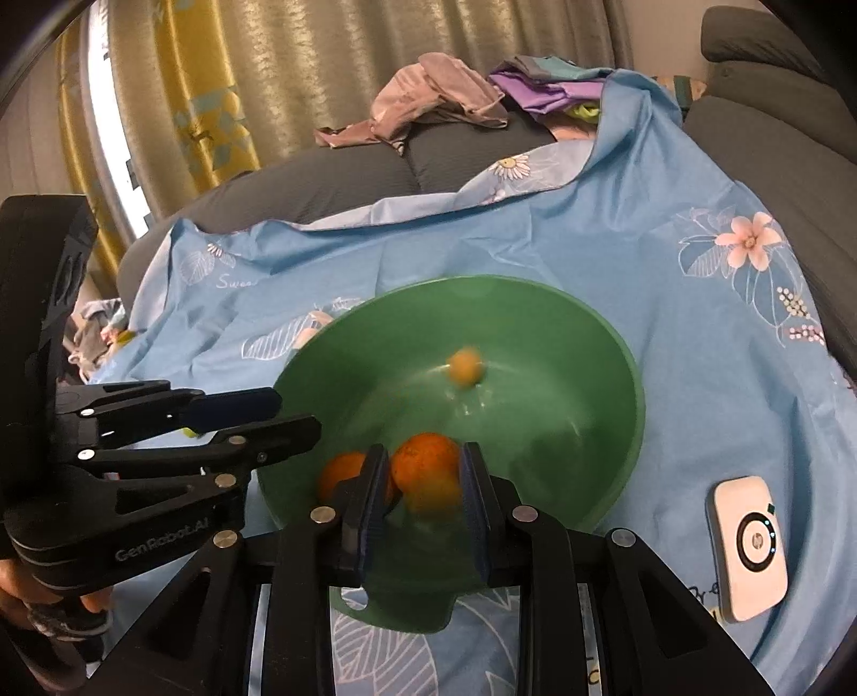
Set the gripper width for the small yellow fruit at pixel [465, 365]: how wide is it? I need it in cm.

about 2.7 centimetres

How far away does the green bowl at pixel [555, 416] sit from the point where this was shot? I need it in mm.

about 212 millimetres

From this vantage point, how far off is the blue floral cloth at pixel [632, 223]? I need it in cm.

about 41.9 centimetres

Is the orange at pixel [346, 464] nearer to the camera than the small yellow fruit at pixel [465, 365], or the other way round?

the orange

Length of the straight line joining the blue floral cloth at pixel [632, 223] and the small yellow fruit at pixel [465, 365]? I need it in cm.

about 41.6 centimetres

